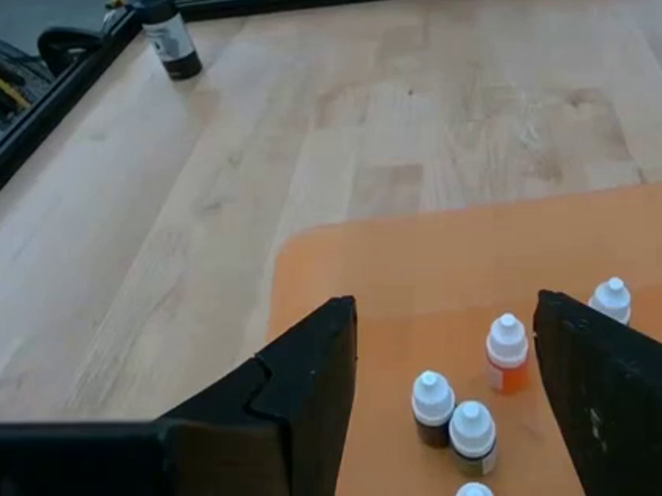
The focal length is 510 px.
i want the orange bottle @ 507,335 where the white cap @ 473,425 is. how far left/right, up/down and forward/back in camera terms?

17mm left, 29mm down, 21mm back

In this gripper camera view, is the white cap @ 473,425 too wide to fit between fingers that open to 30mm?

no

